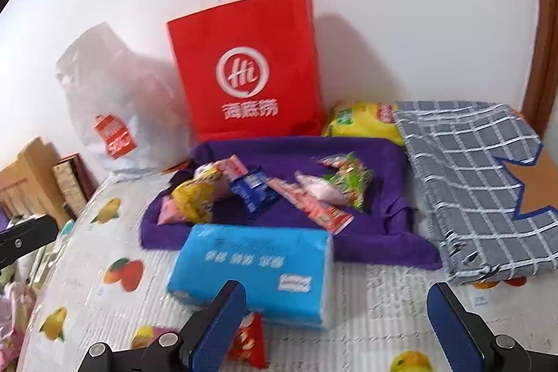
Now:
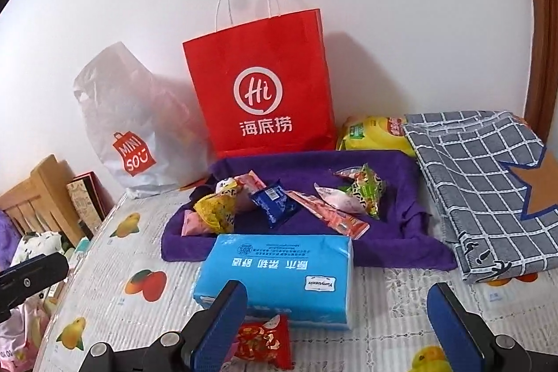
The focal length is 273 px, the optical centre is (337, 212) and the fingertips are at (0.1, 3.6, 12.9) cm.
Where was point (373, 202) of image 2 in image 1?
[357, 194]
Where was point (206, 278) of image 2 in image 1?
[179, 272]
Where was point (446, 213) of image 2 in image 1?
[433, 209]
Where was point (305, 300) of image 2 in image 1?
[278, 300]
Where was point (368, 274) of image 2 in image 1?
[349, 271]
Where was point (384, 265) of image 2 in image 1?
[366, 261]
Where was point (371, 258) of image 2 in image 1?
[351, 255]
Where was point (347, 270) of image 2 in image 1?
[324, 269]
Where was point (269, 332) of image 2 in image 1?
[243, 330]
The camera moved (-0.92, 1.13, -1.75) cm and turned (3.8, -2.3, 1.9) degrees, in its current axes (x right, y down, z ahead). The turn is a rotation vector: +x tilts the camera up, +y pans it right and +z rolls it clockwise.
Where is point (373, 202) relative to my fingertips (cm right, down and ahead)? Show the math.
In image 1: (357, 194)
Lens distortion: small
With the camera's turn undone = (357, 194) rotated by (-3.8, 2.3, -1.9) degrees = (368, 211)
Shift in y = 211 - 202 = 9 px, too small to triangulate
Depth ≈ 34.7 cm
Right of the camera = (x - centre x) × depth / focal length = (373 - 337) × 34.7 / 273 = 4.6 cm
Down from the camera = (y - centre y) × depth / focal length = (202 - 212) × 34.7 / 273 = -1.3 cm
Offset = (right, down, depth) - fingertips = (4.6, -1.3, 34.7) - (0.1, 3.6, 12.9) = (4.5, -4.9, 21.8) cm
Would closing now pinch that exact spot? no
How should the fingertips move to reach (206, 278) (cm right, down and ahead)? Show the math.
In image 1: (179, 272)
Lens distortion: too large to triangulate
Depth ≈ 24.5 cm
Right of the camera ≈ -13.1 cm
Down from the camera ≈ 6.7 cm
Offset = (right, down, depth) - fingertips = (-13.1, 6.7, 24.5) - (0.1, 3.6, 12.9) = (-13.2, 3.1, 11.6) cm
Would closing now pinch that exact spot? no
